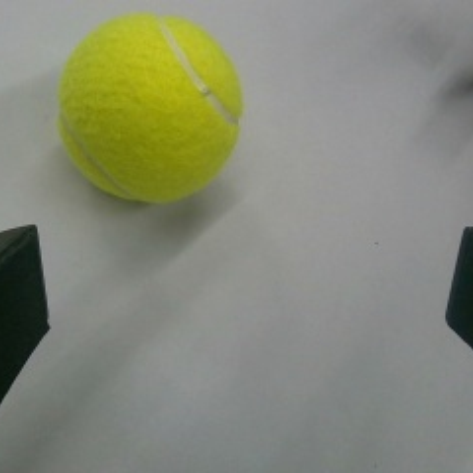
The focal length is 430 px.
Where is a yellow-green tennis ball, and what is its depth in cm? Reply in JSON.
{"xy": [150, 89], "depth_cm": 12.7}
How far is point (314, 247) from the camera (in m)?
0.197
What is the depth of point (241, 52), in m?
0.240
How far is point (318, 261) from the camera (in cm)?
19.4
